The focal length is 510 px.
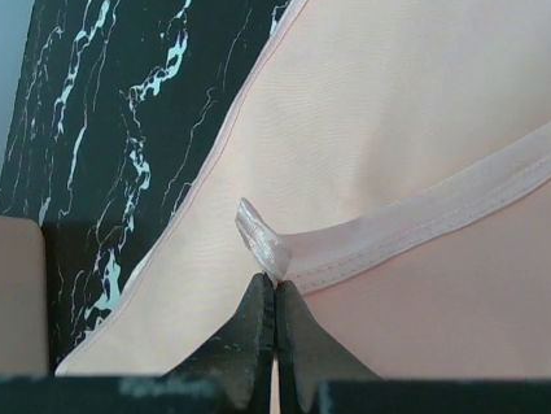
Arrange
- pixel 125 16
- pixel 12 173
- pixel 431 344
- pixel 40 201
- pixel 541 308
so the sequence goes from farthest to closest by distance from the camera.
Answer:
pixel 12 173 > pixel 40 201 > pixel 125 16 > pixel 431 344 > pixel 541 308

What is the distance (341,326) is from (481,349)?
5.5 cm

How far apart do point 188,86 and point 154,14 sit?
6.5 cm

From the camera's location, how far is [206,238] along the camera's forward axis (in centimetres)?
26.0

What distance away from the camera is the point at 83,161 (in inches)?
14.54

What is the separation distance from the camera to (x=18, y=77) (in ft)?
1.578

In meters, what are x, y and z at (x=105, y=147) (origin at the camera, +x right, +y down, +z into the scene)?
(-0.116, -0.041, 0.349)

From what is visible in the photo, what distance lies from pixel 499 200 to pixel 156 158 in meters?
0.204

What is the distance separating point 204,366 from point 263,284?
5.4 centimetres

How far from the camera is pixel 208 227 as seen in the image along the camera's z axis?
0.260 meters

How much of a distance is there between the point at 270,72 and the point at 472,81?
9.9 centimetres

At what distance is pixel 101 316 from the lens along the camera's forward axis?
1.094ft

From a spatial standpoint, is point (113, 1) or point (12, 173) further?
point (12, 173)

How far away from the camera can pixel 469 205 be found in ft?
0.538

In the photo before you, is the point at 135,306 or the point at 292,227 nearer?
the point at 292,227

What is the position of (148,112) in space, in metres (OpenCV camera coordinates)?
(-0.078, -0.058, 0.314)

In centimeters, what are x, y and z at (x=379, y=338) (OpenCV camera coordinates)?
(3.8, 4.8, 18.4)

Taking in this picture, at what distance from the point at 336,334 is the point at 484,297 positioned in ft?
0.198

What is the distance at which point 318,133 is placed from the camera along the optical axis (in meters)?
0.215

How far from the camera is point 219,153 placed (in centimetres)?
25.9

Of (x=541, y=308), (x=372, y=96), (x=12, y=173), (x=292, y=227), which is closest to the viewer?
(x=541, y=308)

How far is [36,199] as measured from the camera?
1.398 ft

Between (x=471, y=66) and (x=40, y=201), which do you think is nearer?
(x=471, y=66)
